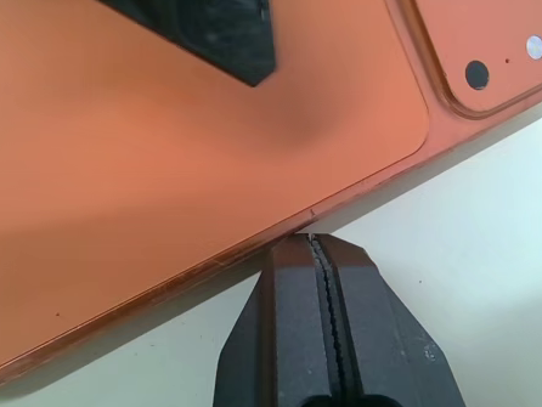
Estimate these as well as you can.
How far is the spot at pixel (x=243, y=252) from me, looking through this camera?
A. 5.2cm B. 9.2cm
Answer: B
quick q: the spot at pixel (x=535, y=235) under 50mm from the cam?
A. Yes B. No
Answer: B
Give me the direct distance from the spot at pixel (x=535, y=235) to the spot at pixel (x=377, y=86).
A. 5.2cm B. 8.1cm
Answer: A
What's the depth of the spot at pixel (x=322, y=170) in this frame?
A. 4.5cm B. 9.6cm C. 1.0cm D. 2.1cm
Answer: B
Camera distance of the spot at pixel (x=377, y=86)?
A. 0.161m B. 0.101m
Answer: B
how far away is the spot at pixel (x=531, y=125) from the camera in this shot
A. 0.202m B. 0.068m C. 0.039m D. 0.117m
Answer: D
